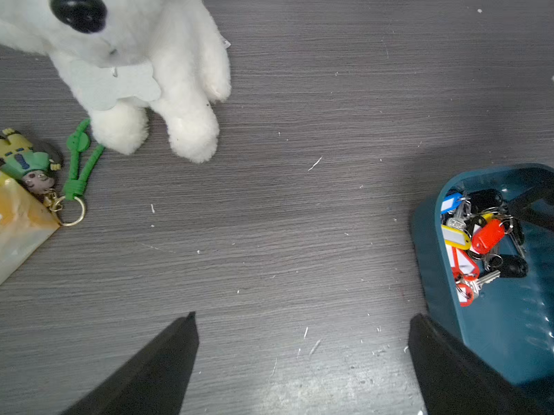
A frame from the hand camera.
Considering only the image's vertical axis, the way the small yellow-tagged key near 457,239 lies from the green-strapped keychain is down.
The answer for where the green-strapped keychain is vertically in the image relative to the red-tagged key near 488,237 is up.
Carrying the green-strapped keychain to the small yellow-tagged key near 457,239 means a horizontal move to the right in the frame.
